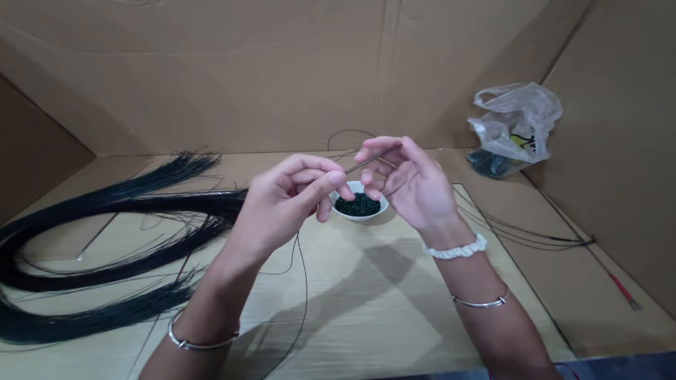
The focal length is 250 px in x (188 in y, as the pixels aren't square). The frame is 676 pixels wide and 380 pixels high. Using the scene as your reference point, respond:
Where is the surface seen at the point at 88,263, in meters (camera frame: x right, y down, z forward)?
(-0.401, 0.156, 0.447)

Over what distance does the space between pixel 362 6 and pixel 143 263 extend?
674 mm

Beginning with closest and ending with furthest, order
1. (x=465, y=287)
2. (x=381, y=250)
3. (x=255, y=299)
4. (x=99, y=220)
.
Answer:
(x=465, y=287) < (x=255, y=299) < (x=381, y=250) < (x=99, y=220)

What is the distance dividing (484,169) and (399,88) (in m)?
0.324

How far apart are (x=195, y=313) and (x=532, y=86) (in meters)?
0.670

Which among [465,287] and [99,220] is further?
[99,220]

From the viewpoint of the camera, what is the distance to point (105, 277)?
1.394ft

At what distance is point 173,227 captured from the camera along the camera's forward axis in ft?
1.628

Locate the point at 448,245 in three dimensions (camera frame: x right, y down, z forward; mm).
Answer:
(111, 73, 246)

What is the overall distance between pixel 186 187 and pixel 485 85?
712mm

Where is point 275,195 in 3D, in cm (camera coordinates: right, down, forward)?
(-4.8, 0.5, 20.1)

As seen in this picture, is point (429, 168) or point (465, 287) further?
point (465, 287)

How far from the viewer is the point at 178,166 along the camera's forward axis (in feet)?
2.037

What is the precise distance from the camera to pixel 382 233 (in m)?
0.471

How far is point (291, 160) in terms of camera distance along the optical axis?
0.211 meters

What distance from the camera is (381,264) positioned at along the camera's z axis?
42.2cm

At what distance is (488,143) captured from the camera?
450mm

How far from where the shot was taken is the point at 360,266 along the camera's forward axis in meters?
0.420

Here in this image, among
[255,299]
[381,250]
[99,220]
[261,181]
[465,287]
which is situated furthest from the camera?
[99,220]

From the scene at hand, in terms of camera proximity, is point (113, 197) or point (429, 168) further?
point (113, 197)

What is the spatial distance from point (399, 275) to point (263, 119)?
1.761 ft

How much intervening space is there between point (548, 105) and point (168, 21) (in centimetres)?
72.2

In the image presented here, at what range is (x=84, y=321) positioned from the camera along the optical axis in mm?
377
